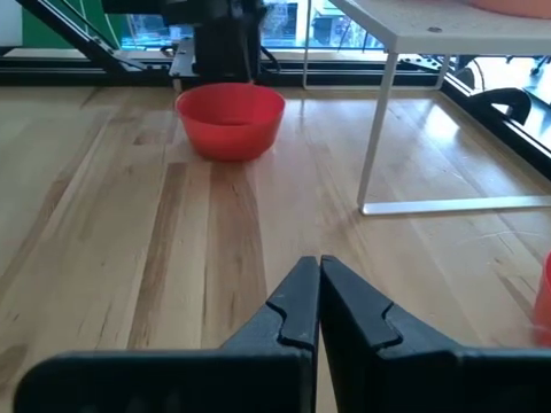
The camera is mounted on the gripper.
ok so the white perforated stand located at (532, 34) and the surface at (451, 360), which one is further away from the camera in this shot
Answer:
It would be the white perforated stand located at (532, 34).
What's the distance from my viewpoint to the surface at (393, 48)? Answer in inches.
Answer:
I'd estimate 9.7 in.
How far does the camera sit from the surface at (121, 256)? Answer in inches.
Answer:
Depth: 11.3 in.
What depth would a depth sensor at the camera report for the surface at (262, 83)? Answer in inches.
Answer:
I'd estimate 22.6 in.
